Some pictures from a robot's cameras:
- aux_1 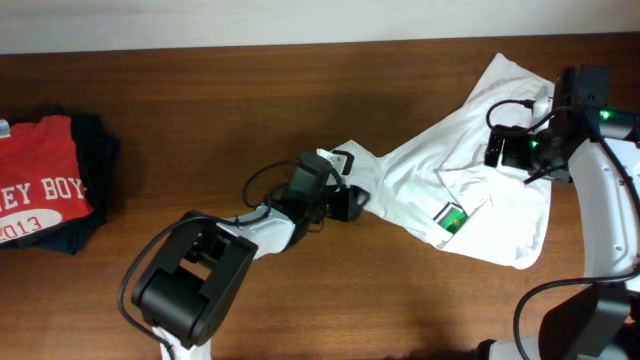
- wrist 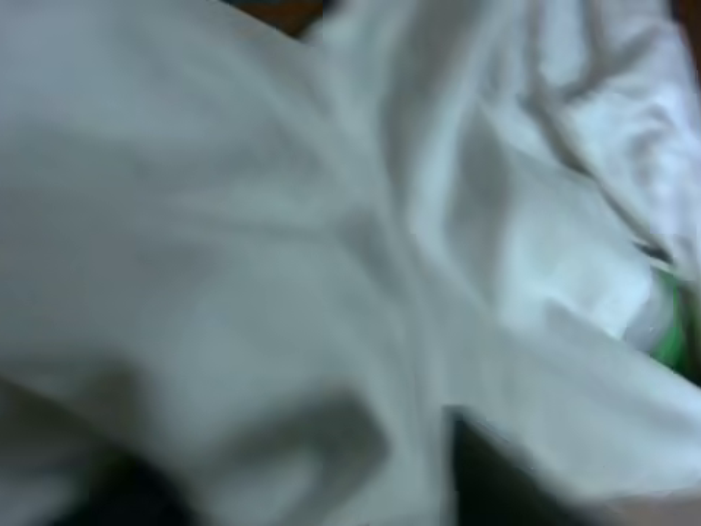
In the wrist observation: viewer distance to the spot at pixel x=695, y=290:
292 mm
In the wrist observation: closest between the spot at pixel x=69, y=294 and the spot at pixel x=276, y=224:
The spot at pixel x=69, y=294
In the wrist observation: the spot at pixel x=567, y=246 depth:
215 mm
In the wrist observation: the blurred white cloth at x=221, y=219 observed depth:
114 mm
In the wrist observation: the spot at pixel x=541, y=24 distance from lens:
257 mm
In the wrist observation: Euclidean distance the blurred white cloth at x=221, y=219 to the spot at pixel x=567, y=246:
163 mm
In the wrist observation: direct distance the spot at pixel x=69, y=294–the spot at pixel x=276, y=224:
51 mm
